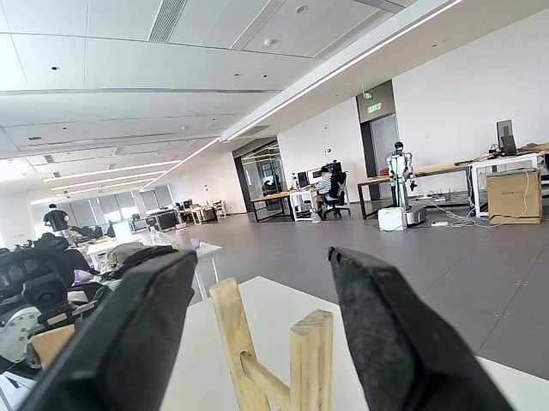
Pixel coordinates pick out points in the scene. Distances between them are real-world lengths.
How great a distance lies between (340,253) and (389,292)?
0.028 metres

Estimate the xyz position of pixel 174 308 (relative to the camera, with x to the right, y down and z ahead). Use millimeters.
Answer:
(-29, 24, 79)

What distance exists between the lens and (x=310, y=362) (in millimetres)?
150

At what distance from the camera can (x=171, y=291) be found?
0.078m

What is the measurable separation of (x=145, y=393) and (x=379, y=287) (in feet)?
0.210

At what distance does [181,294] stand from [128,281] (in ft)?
0.063

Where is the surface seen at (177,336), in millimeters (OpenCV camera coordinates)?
(-29, 34, 83)

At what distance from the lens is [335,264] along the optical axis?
0.312 feet

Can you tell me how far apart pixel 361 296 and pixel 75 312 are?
359mm

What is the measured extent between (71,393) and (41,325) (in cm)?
35.7

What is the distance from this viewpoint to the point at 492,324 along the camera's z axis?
133.1cm

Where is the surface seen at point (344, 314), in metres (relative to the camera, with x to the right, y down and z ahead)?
(0.025, 0.029, 0.088)

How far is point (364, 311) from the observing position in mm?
74

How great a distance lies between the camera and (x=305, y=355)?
0.149 m

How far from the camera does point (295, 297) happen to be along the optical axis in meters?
0.699

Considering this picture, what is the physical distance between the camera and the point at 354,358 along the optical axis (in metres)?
0.080

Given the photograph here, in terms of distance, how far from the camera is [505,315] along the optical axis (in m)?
1.358

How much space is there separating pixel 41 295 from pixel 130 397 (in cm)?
36.7
